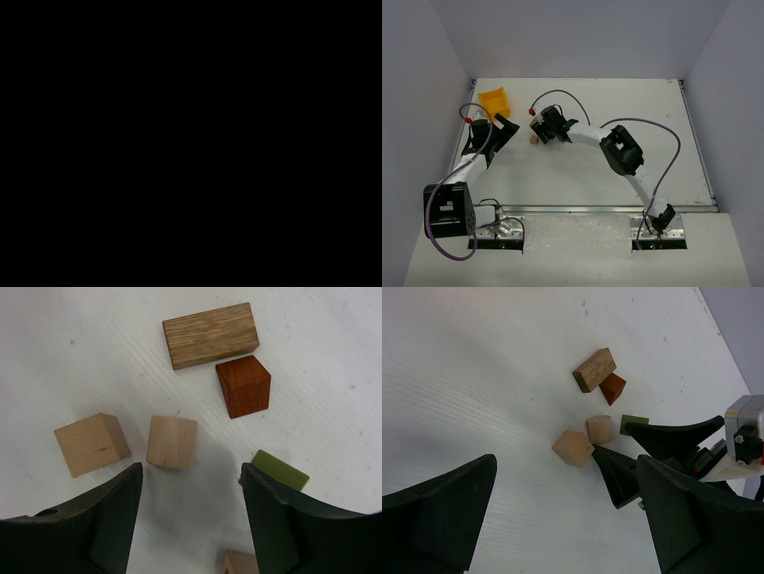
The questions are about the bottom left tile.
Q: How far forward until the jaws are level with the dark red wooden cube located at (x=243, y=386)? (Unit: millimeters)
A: 35 mm
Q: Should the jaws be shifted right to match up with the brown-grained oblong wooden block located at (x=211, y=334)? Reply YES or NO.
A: YES
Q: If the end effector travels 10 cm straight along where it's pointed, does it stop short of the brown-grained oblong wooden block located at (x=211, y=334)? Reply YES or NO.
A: NO
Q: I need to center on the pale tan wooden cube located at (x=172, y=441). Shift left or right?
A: Left
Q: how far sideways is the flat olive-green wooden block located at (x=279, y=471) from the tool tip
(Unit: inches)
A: 2.2 in to the right
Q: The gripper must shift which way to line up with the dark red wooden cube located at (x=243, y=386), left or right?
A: Right
